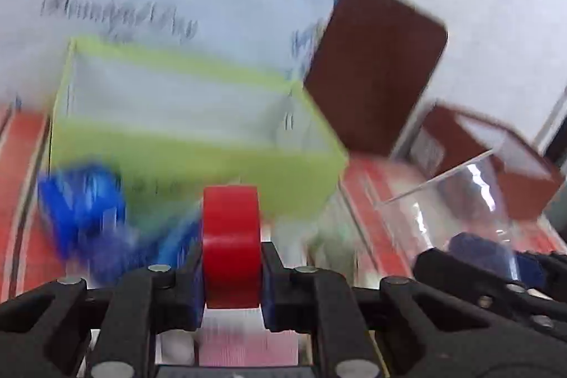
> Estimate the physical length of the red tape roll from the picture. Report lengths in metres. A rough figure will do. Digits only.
0.04
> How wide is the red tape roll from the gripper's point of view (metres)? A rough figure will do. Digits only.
0.02
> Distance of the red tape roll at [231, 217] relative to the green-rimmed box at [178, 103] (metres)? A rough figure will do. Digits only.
0.38
